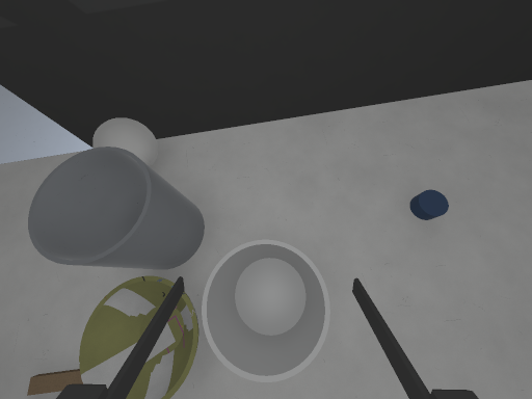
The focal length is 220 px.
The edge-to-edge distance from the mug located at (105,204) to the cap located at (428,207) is 24.2 cm.
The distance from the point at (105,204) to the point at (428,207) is 33.4 cm.
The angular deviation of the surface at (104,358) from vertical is 30 degrees.
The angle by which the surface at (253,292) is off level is 0 degrees.
